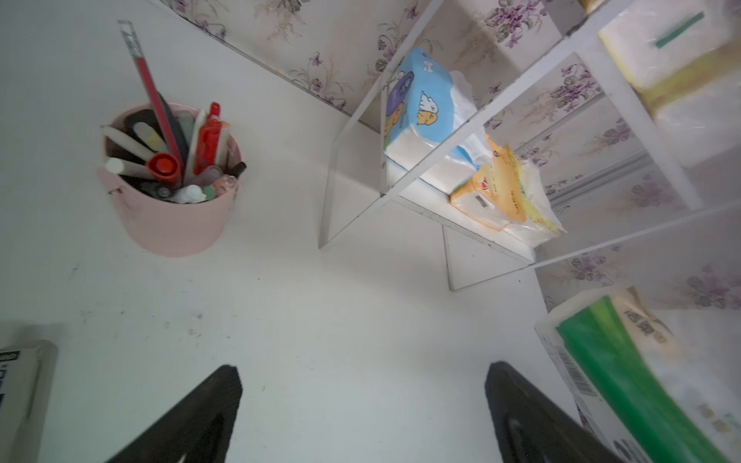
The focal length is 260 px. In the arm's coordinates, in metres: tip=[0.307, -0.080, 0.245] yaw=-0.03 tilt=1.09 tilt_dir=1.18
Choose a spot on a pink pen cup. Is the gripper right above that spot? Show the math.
Pink pen cup: pixel (168, 208)
Going straight down, the gripper lands at: (238, 382)
Error right in the picture ≈ -0.092 m
Error up in the picture ≈ 0.106 m
Picture right, in the arm's axes = (cos(yaw), sin(yaw)) = (cos(-0.03), sin(-0.03)) = (1.000, -0.030)
Picture up, in the arm's axes = (-sin(yaw), cos(yaw)) = (0.030, 1.000)
Move = error right × picture right + error up × picture up = -0.092 × (1.000, -0.030) + 0.106 × (0.030, 1.000) = (-0.089, 0.109) m
Goal = tip + move = (0.307, -0.080) + (-0.089, 0.109) = (0.218, 0.029) m
Length of the move = √((-0.089)² + 0.109²) = 0.141 m
Lined up (within 0.02 m)? 0.141 ≥ 0.02, so no
